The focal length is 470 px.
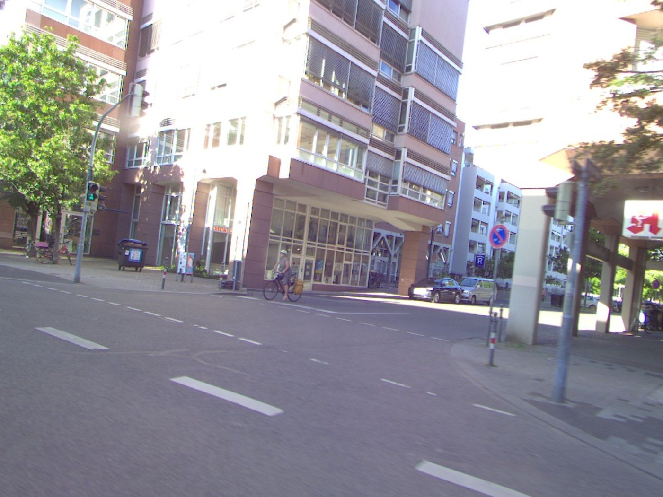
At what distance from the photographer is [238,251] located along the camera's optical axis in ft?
71.7

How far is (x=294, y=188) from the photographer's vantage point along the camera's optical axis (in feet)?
76.0

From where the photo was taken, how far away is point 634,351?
14.3m

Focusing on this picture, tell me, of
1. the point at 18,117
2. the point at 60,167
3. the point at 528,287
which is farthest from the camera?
the point at 18,117

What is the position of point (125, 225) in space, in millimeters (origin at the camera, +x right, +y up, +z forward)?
(-13865, 1484, 31369)

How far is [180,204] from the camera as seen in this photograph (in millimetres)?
27674

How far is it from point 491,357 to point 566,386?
11.0 feet

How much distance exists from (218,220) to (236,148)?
15.4 ft

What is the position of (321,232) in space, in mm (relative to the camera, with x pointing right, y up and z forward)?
(-698, 1017, 32203)

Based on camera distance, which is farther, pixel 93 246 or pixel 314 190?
pixel 93 246

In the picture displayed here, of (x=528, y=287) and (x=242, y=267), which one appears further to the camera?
(x=242, y=267)

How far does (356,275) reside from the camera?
34480mm

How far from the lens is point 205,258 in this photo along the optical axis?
25.5 meters

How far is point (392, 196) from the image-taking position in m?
28.0

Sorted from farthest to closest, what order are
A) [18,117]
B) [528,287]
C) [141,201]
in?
1. [141,201]
2. [18,117]
3. [528,287]

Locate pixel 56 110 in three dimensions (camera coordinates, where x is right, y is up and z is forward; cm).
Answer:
(-1296, 627, 2218)

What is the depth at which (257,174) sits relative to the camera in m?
21.5

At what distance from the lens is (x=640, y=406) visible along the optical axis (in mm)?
6994

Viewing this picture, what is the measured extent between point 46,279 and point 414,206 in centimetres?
2039

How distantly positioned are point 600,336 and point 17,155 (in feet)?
82.4

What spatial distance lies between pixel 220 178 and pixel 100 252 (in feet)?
39.6

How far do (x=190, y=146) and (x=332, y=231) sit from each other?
1152 cm

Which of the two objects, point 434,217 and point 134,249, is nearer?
point 134,249
